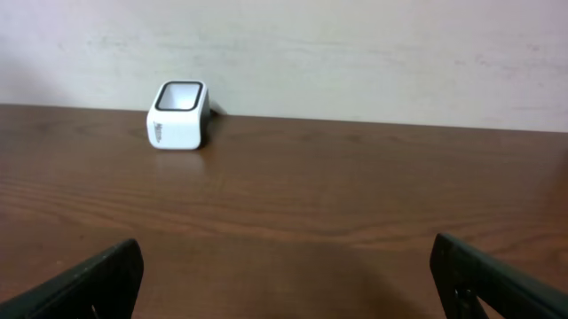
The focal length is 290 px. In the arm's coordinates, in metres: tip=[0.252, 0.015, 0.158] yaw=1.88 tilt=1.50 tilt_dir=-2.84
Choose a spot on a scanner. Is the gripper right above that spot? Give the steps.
Scanner: at (178, 115)
Spot straight below the gripper: below the image
Error right in the image: about -0.163 m
Error up in the image: about 0.363 m
Image right, in the arm's axes = (cos(yaw), sin(yaw)) = (cos(1.88), sin(1.88)) = (-0.304, 0.953)
Image up, in the arm's axes = (-sin(yaw), cos(yaw)) = (-0.953, -0.304)
Move = error right * image right + error up * image up = -0.163 * (-0.304, 0.953) + 0.363 * (-0.953, -0.304) = (-0.296, -0.266) m
New position = tip + move = (0.252, 0.015) + (-0.296, -0.266) = (-0.044, -0.251) m
Distance to move = sqrt((-0.296)^2 + (-0.266)^2) = 0.398 m
Lined up (within 0.02 m)? 0.398 >= 0.02, so no
